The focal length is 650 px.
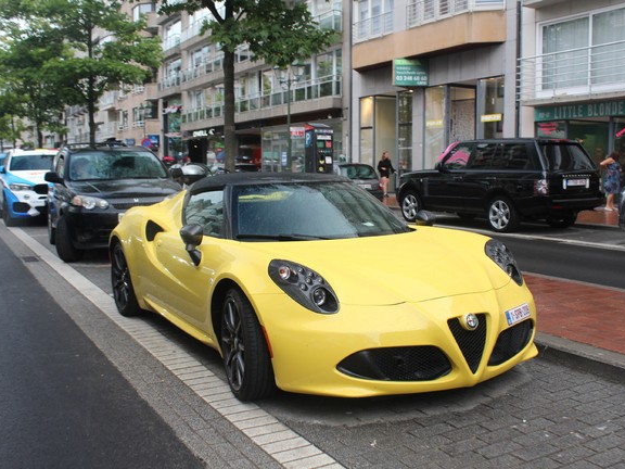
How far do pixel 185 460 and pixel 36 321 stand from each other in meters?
3.67

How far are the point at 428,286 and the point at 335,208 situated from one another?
129cm

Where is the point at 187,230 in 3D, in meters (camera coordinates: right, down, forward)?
(-0.87, -0.03, 4.53)

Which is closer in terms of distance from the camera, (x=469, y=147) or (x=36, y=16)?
(x=469, y=147)

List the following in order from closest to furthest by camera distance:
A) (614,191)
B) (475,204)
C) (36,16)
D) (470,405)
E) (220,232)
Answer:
(470,405), (220,232), (475,204), (614,191), (36,16)

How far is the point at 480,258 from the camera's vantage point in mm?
4314

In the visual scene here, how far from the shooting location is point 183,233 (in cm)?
454

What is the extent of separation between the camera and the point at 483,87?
2328 cm

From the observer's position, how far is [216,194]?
502 cm

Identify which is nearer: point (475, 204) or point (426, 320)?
point (426, 320)

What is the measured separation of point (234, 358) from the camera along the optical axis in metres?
4.08

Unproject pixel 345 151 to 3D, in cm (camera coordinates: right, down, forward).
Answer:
(159, -397, 3109)

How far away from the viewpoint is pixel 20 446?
3.46 m

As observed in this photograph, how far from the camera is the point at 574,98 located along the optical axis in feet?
62.8

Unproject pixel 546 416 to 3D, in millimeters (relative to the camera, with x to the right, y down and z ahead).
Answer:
(1328, 1032, 3670)

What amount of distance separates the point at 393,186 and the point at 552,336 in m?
24.0

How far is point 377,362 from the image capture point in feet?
11.5

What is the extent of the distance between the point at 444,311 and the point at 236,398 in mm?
1421

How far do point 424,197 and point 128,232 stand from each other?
33.8 ft

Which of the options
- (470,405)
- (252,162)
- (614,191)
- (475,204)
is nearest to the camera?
(470,405)

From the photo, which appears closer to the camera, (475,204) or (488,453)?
(488,453)

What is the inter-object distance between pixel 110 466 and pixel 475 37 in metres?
21.6

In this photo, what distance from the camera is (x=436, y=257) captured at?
13.7 feet
